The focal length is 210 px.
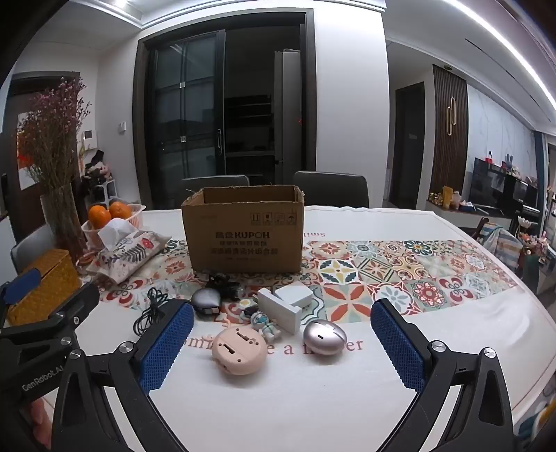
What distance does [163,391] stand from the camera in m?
0.19

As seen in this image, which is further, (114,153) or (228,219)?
(114,153)

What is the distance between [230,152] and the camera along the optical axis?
246.3cm

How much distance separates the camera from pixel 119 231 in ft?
1.34

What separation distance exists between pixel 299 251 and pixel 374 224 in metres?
0.39

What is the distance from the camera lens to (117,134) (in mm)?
1358

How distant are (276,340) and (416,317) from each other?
24.4 cm

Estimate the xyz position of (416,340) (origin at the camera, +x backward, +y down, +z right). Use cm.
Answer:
(-6.8, 4.1, 5.5)

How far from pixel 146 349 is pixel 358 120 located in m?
1.71

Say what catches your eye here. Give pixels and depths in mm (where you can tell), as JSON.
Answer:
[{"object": "grey rounded case", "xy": [205, 299], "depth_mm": 324}, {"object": "fabric tissue pouch", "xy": [128, 252], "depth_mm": 404}, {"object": "silver egg-shaped case", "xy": [324, 337], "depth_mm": 256}, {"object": "coiled cable", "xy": [149, 311]}, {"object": "woven basket", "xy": [45, 285]}, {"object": "open cardboard box", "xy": [243, 232], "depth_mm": 380}]

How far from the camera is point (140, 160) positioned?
4.924 ft

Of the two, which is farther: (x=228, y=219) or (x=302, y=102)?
(x=302, y=102)

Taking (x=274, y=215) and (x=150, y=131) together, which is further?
(x=150, y=131)

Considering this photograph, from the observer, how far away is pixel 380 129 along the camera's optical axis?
1370 mm

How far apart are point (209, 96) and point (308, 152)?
3.065 ft

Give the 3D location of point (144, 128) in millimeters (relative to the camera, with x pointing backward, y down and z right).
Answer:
(-1440, -990, -1220)

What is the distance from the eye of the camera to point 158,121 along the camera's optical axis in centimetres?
143.7

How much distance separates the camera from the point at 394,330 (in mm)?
80
